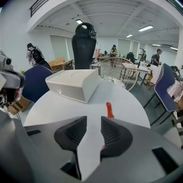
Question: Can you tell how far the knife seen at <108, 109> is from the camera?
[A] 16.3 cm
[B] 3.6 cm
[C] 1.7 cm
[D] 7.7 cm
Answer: A

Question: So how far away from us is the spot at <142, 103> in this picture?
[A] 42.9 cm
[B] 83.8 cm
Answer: B

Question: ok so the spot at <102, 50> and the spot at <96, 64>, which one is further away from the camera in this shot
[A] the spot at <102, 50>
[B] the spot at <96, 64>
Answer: A

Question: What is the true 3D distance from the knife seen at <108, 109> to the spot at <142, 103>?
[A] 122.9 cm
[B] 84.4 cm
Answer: A

